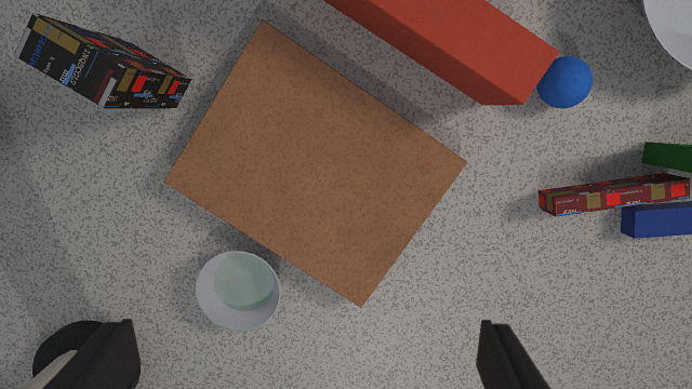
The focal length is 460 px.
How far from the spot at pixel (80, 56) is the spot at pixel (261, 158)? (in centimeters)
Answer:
14.2 cm.
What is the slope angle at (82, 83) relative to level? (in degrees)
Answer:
0 deg.
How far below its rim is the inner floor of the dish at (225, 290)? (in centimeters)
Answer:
2.1 cm.
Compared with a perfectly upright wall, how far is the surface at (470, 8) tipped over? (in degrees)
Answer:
90 deg.
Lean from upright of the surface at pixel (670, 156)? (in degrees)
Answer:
0 deg.
